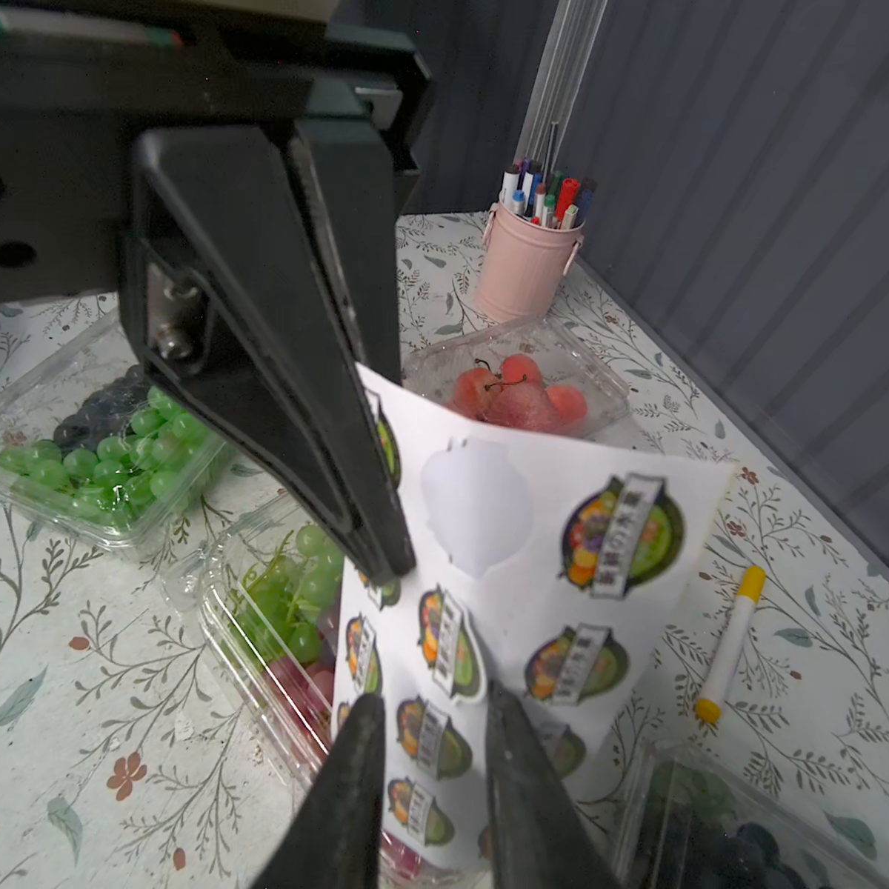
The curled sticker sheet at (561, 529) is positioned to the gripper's right.
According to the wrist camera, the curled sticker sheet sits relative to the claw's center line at four centimetres up.
